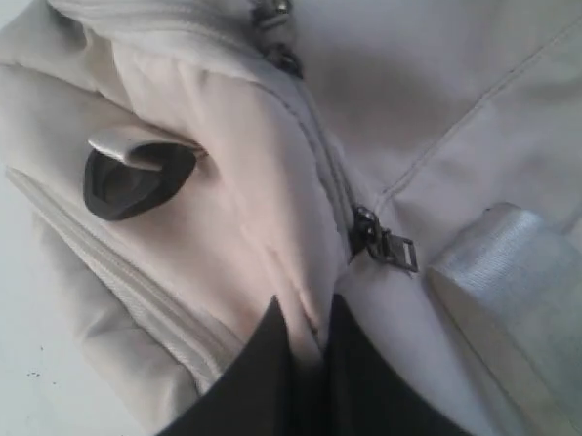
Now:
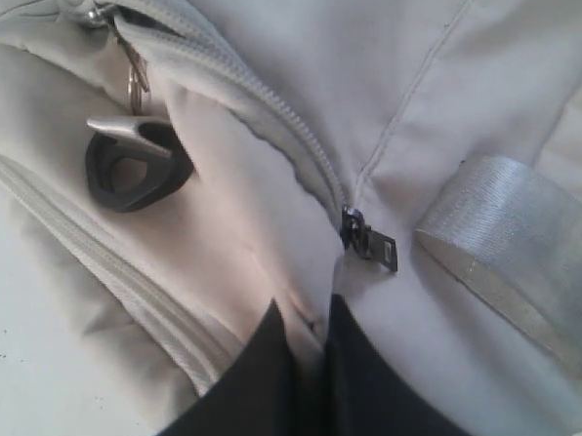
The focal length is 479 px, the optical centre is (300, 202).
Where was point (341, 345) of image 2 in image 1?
on the gripper
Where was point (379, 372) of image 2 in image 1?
on the gripper
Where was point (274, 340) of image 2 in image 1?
on the gripper
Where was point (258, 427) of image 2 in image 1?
on the gripper
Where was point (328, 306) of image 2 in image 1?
on the gripper
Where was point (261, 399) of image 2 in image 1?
on the gripper
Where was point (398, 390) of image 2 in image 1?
on the gripper
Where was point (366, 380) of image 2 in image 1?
on the gripper
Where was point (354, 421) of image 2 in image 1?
on the gripper
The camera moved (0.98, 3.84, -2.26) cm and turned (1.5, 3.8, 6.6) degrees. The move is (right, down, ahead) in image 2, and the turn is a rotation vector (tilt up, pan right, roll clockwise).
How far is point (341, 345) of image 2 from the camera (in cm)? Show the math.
In image 1: it moves with the camera, so can't triangulate
Depth ≈ 9.1 cm
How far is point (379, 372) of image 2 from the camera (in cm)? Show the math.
In image 1: it moves with the camera, so can't triangulate
Depth ≈ 8.2 cm
